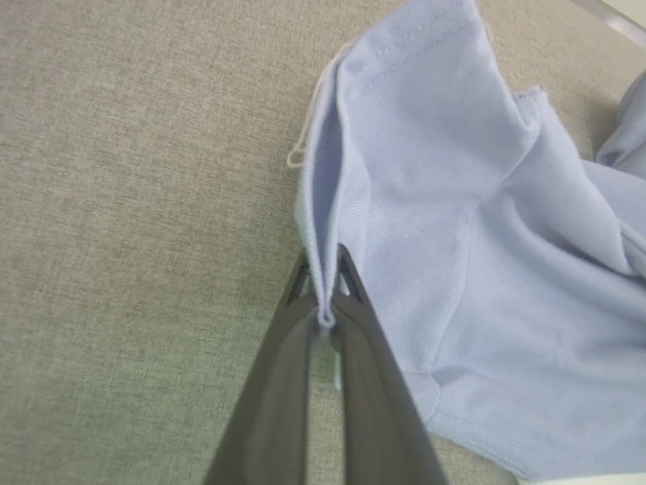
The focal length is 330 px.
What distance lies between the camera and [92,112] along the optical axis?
0.402ft

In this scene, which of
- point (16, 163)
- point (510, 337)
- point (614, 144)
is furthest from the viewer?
point (614, 144)

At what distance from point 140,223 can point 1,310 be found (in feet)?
0.177

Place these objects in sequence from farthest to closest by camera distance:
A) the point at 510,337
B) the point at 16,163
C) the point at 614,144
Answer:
the point at 614,144 → the point at 510,337 → the point at 16,163

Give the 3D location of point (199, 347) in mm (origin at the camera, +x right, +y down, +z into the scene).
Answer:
(-46, 39, 122)

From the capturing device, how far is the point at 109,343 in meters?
0.113

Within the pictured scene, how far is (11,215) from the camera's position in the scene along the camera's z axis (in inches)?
4.33

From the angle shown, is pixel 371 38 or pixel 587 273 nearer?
pixel 371 38

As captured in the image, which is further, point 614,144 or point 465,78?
point 614,144

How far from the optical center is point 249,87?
142 mm

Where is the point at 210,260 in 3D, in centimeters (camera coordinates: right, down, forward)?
(-4.4, 0.7, 12.6)

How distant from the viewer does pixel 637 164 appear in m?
0.169

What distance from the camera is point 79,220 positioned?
116 millimetres

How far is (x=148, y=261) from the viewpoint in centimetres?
12.0

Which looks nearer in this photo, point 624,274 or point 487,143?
point 487,143

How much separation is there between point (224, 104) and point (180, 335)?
9.6 cm

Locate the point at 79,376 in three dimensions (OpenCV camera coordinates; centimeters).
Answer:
(-8.4, 4.6, 10.9)

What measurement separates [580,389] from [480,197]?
0.107 metres

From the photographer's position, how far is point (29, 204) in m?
0.112

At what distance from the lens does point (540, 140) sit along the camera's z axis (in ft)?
0.412

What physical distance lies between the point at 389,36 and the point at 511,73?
12.1 cm

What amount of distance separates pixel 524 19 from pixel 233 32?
19.7 cm
